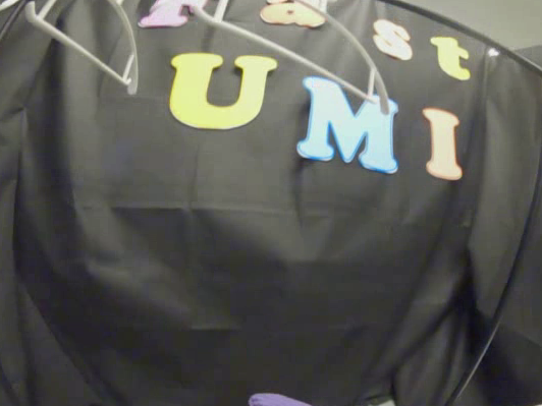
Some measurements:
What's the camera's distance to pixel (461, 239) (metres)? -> around 0.963 m
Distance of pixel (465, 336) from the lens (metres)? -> around 0.944 m
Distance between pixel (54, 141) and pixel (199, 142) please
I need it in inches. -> around 16.9 in
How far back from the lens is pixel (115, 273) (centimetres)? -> around 78.6 cm
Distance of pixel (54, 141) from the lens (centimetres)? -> around 77.0 cm
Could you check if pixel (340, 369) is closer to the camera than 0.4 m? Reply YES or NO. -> NO
